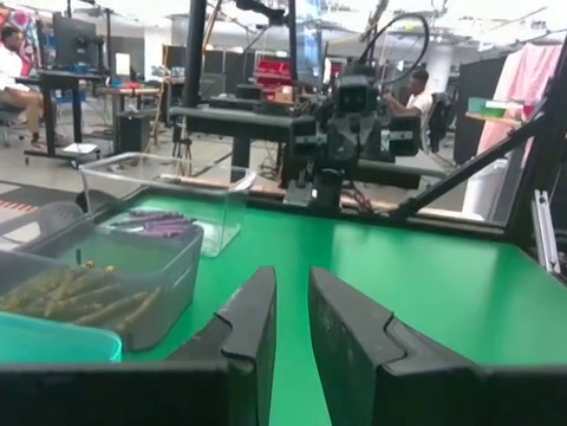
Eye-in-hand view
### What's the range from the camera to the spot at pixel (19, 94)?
4289 millimetres

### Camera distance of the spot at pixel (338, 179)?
750 millimetres

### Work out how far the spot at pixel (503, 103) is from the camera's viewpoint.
3184 millimetres

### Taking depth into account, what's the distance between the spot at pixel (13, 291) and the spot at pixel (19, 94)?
5103 millimetres

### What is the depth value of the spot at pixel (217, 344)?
62 millimetres

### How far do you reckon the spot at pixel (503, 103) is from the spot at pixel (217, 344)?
3702 millimetres

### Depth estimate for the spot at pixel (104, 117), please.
4828 millimetres

